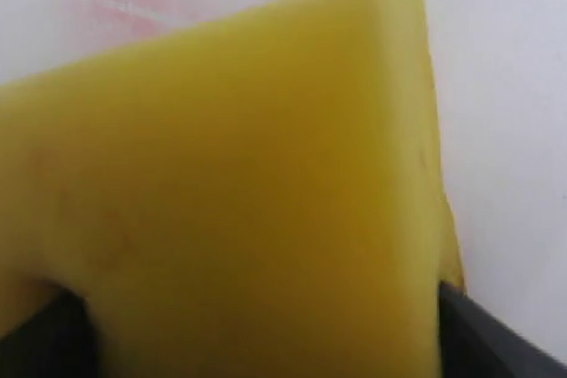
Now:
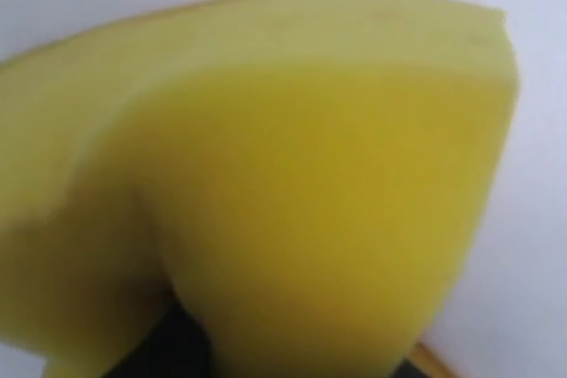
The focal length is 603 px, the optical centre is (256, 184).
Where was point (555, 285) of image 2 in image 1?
out of view
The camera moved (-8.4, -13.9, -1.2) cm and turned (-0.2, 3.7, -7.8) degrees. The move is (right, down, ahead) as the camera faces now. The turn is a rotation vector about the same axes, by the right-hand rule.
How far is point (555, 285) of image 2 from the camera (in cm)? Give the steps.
In image 1: out of view, so can't triangulate
Depth by eye ≈ 12.3 cm
